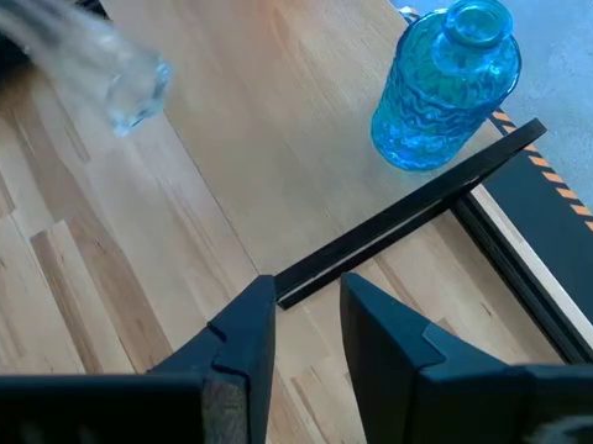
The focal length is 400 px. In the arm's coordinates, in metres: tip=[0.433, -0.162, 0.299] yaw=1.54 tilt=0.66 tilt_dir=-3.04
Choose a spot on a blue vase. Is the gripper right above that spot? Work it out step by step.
Blue vase: at (455, 67)
Where the gripper would land: (310, 329)
Offset right in the image: about 0.073 m
Offset up in the image: about 0.113 m
Image right, in the arm's axes = (cos(yaw), sin(yaw)) = (cos(1.54), sin(1.54)) = (0.031, 1.000)
Image up, in the arm's axes = (-sin(yaw), cos(yaw)) = (-1.000, 0.031)
Move = offset right * image right + offset up * image up = 0.073 * (0.031, 1.000) + 0.113 * (-1.000, 0.031) = (-0.111, 0.077) m
Target = tip + move = (0.433, -0.162) + (-0.111, 0.077) = (0.322, -0.085) m
Length of the move = sqrt((-0.111)^2 + 0.077^2) = 0.135 m
Lined up (within 0.02 m)? 0.135 >= 0.02, so no
